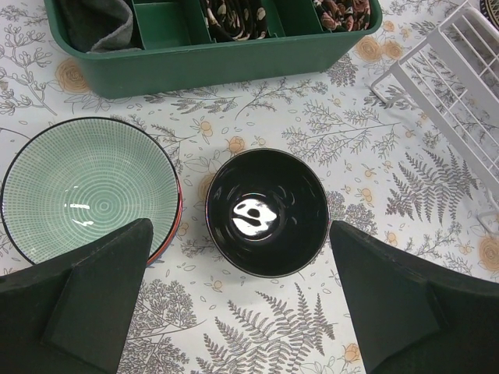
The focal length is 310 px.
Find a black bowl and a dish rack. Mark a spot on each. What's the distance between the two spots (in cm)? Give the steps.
Black bowl: at (267, 216), depth ~ 30.6 cm
Dish rack: at (447, 86), depth ~ 39.1 cm
Gap across the image ~ 28.9 cm
Depth gap = 39.1 - 30.6 = 8.5 cm
Straight-line distance = sqrt(gap across the image**2 + depth gap**2) = sqrt(28.9**2 + 8.5**2) = 30.1 cm
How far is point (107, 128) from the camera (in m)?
0.219
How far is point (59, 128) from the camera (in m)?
0.207
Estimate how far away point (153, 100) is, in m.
0.318
